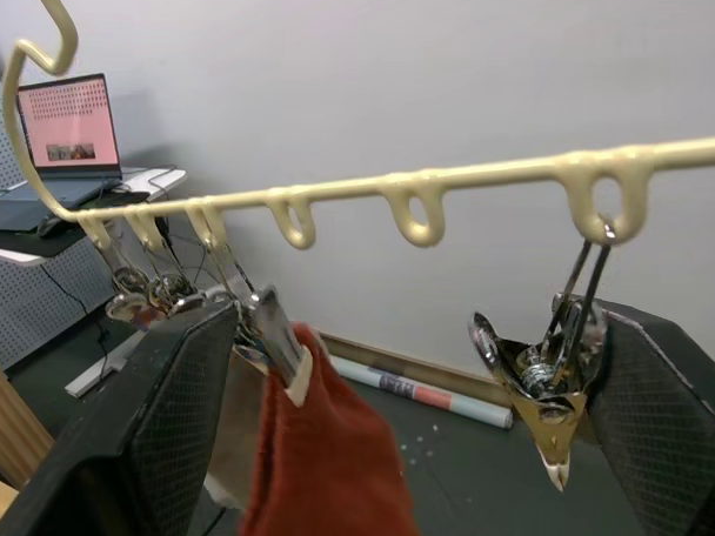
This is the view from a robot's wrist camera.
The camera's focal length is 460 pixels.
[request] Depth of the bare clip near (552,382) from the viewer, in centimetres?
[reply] 9.0 cm
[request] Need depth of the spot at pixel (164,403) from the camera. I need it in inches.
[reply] 2.6 in
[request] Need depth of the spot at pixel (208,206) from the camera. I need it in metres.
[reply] 0.106 m
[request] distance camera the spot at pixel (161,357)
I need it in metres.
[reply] 0.072 m
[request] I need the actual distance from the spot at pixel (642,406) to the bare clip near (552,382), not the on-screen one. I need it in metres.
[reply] 0.017 m
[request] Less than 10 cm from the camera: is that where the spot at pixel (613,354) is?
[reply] yes
